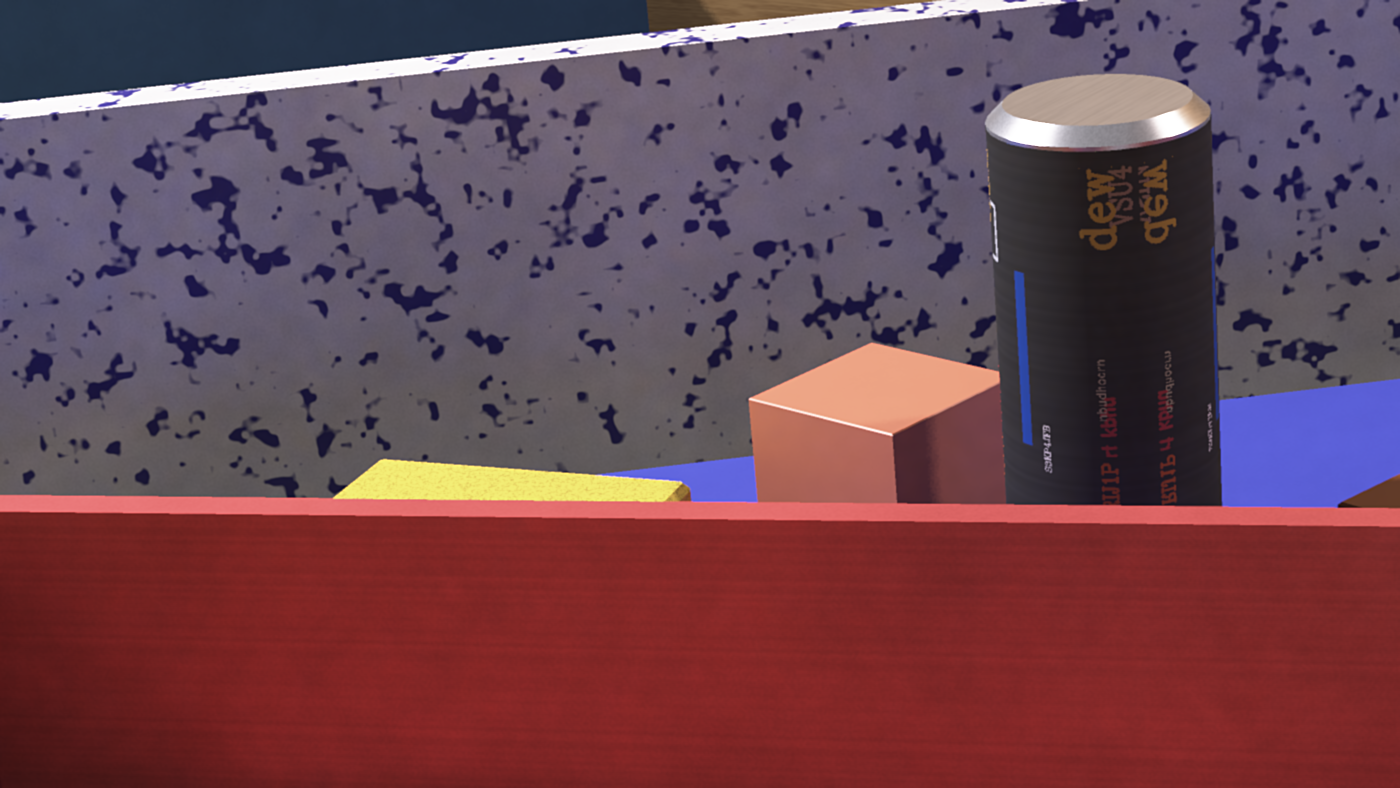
Checking: how far is the spot at pixel (639, 602) from my camera right now? Answer in a sentence.
The estimated depth of the spot at pixel (639, 602) from the camera is 26.3 inches.
Compute the depth of the can at pixel (1106, 292) in camera coordinates. Answer in a sentence.
Relative to the camera, the can at pixel (1106, 292) sits at a depth of 28.0 inches.
I want to know how far the spot at pixel (190, 530) is from the camera. Answer in a sentence.
Measured from the camera, the spot at pixel (190, 530) is 27.0 inches away.
Order the spot at pixel (781, 259) and the spot at pixel (934, 608) by distance to the camera: which is closest? Answer in a sentence.
Of the two, the spot at pixel (781, 259) and the spot at pixel (934, 608), the one nearest the camera is the spot at pixel (934, 608).
Calculate the distance from the can at pixel (1106, 292) to the spot at pixel (639, 602). Answer in a sentence.
The real-world distance between the can at pixel (1106, 292) and the spot at pixel (639, 602) is approximately 5.3 inches.
